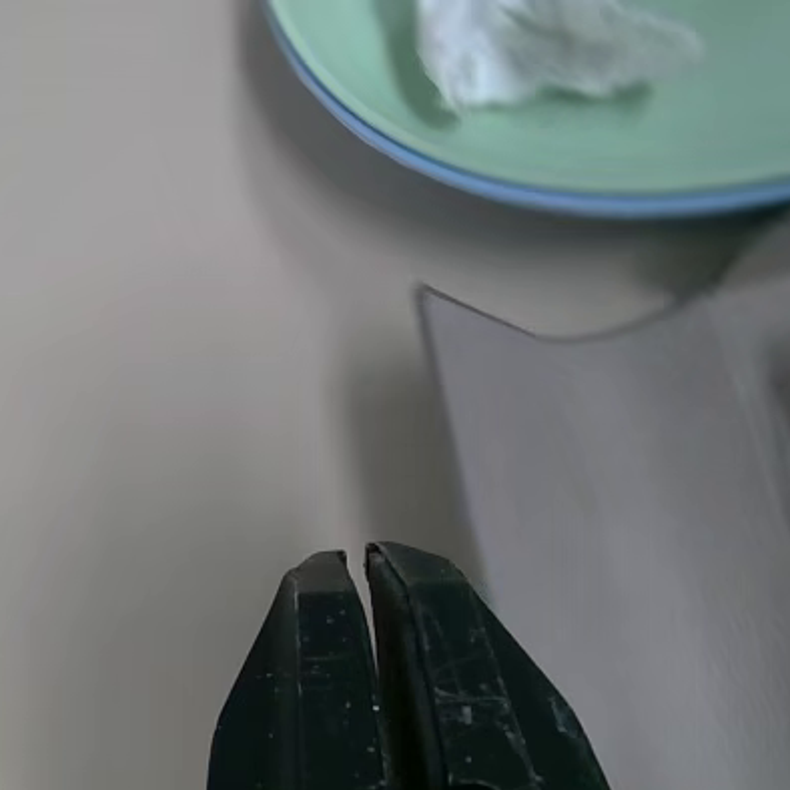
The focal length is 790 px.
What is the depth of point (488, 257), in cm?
17.4
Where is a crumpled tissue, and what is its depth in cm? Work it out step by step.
Position in the image: (552, 43)
Opposite edges: (420, 57), (700, 57)
Span in the image = 700 − 420 = 280 px
Real span ≈ 5.6 cm
Distance = focal length × real span / span in the image = 790 × 5.6 / 280 = 15.8 cm
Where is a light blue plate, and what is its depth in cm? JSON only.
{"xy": [580, 197], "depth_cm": 13.9}
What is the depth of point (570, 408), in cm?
15.0
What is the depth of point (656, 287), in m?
0.160
